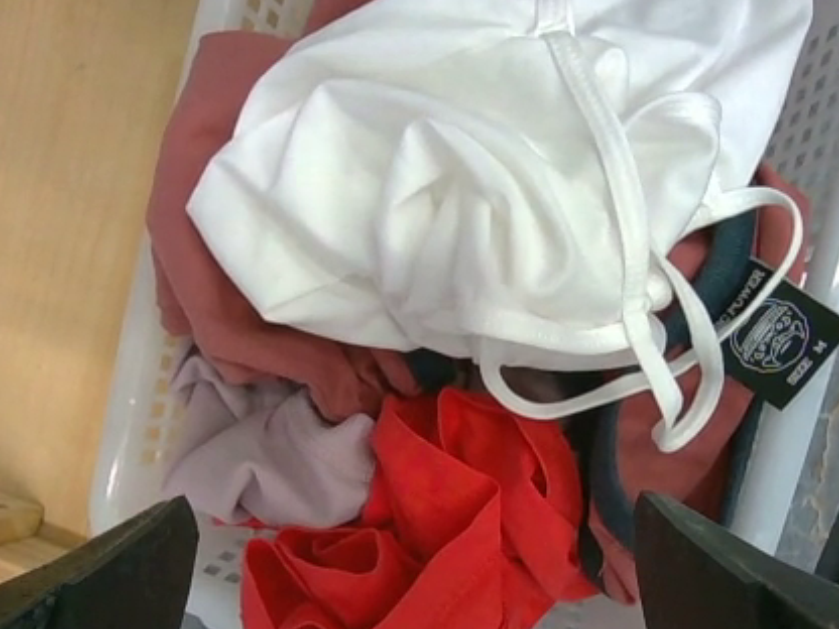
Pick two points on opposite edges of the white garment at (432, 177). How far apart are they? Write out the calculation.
True size ≈ 19.2 cm
Endpoints: (206, 170), (774, 190)
Size in pixels = √((774 - 206)² + (190 - 170)²) = 568 px
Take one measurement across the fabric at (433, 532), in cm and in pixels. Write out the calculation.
True size ≈ 11.4 cm
Endpoints: (280, 535), (578, 531)
Size in pixels = √((578 - 280)² + (535 - 531)²) = 298 px
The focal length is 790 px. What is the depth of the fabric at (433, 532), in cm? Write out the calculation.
Depth = focal length × true size / size in pixels = 790 × 11.4 / 298 = 30.2 cm
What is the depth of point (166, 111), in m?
0.428
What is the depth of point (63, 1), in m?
0.437
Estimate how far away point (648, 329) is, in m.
0.240
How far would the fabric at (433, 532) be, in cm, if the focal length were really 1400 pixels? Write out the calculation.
Depth = focal length × true size / size in pixels = 1400 × 11.4 / 298 = 53.6 cm
